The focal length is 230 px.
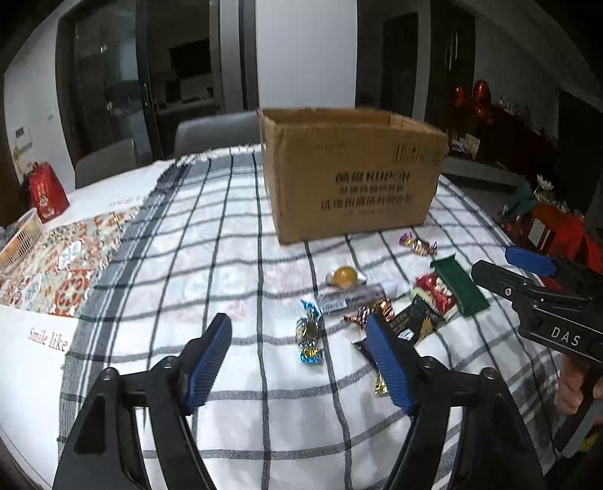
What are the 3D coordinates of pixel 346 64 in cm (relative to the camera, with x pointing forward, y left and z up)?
(100.9, -28.6, 114.1)

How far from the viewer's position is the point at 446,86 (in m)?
1.564

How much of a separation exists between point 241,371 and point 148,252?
23.3 cm

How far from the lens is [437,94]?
5.460ft

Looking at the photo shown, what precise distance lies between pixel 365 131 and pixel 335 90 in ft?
4.197

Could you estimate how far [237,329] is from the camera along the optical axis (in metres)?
0.209

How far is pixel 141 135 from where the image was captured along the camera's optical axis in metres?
1.210

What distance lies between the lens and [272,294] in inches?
9.46

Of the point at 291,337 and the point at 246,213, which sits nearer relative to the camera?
the point at 291,337

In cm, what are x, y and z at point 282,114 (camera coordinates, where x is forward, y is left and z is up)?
(30.1, 2.4, 21.2)

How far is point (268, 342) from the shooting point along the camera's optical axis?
7.84 inches

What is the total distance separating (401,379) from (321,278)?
0.188m

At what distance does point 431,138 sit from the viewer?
224 millimetres

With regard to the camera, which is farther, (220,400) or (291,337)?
(291,337)

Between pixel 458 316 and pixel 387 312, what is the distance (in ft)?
0.300

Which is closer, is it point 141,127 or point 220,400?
point 220,400

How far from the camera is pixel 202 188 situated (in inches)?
17.15

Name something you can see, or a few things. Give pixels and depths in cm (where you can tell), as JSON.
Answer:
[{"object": "red bag", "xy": [47, 192]}, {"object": "open-topped cardboard box", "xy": [351, 181], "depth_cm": 24.9}, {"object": "blue-wrapped candy", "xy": [309, 334], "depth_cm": 18.8}, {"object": "woven basket", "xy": [19, 238]}, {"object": "patterned mat", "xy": [57, 264]}]
